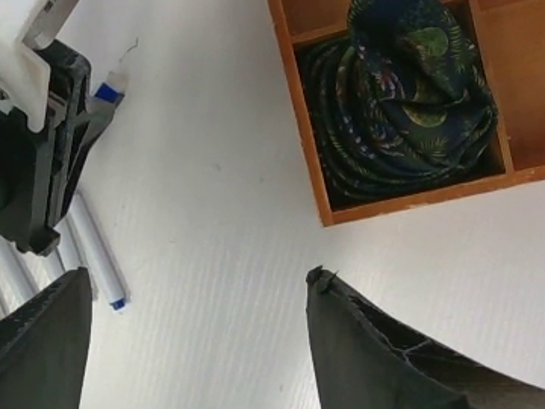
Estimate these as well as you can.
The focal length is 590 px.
Operator: Which is closer: point (155, 150), point (20, 315)?
Robot: That would be point (20, 315).
Operator: Which is farther away in this picture, point (345, 64) or point (376, 244)?
Robot: Point (376, 244) is further.
Operator: what depth is point (430, 246) at
[m]
Robot: Point (430, 246) sits about 0.332 metres away.
Operator: Give an estimate of the distance between point (265, 249) and point (376, 244). [m]
Robot: I get 0.061 metres.
Operator: Checking: how far is point (265, 249) from my camera right now? [m]
Robot: It's 0.336 metres away.
